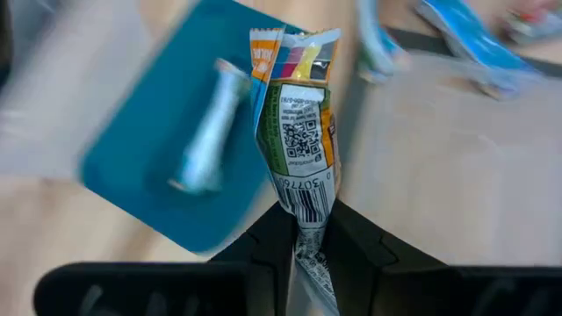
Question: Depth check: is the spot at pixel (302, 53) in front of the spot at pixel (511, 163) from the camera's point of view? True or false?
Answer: true

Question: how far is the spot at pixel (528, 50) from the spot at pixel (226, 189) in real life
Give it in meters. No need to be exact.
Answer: Roughly 0.33 m in a straight line.

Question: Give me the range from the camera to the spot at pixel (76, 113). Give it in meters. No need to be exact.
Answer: Approximately 0.29 m.

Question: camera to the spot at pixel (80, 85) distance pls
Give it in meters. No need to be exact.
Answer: Looks like 0.30 m.

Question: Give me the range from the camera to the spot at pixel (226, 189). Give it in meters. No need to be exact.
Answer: The depth is 0.27 m.

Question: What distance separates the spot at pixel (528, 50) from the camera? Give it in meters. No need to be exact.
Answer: I'd say 0.29 m.

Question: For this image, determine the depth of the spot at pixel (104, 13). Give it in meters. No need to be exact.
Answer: Close to 0.32 m.

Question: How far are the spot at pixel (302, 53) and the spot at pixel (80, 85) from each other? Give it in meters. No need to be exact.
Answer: Best guess: 0.31 m.

